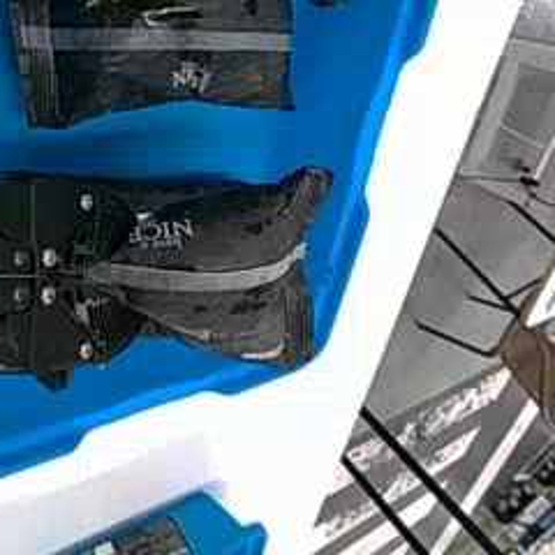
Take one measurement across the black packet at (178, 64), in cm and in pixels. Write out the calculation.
Real span ~ 12.0 cm
Edges: (19, 64), (287, 64)
Span in the image = 287 - 19 = 268 px
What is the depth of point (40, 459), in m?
0.242
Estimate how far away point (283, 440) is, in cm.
54.7
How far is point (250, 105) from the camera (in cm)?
26.0
